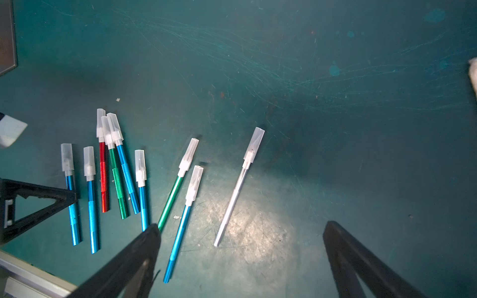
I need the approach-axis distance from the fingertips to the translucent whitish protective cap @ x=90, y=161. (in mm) 145 mm
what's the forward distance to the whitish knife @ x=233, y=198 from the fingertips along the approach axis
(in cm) 9.5 cm
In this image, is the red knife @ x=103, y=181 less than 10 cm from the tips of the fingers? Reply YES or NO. NO
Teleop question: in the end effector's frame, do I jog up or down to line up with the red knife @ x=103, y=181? down
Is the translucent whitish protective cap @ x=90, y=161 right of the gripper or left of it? left
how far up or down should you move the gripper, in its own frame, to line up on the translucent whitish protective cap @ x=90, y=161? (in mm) down: 50 mm
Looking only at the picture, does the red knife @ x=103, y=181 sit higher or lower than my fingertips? higher
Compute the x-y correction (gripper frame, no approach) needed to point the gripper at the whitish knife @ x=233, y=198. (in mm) left: 7 mm; down: 67 mm
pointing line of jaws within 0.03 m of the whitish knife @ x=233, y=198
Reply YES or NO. NO
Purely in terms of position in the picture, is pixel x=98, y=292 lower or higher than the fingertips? lower
